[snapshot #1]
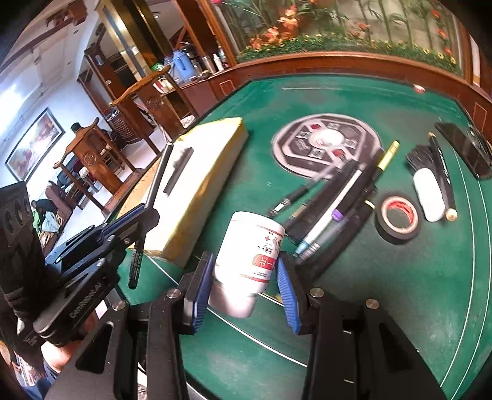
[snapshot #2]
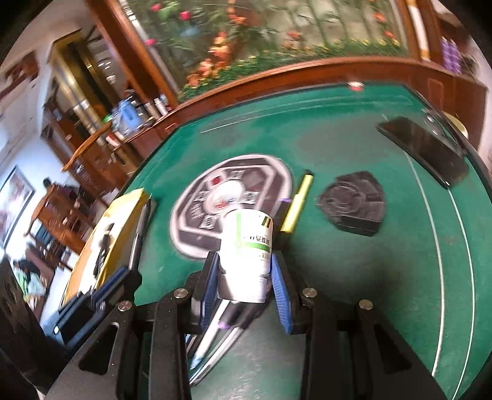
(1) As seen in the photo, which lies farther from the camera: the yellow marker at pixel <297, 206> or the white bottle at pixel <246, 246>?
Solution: the yellow marker
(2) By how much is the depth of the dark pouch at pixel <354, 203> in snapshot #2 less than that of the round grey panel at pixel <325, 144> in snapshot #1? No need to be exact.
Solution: 5 in
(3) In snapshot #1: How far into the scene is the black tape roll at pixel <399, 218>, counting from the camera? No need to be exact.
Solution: 7 in
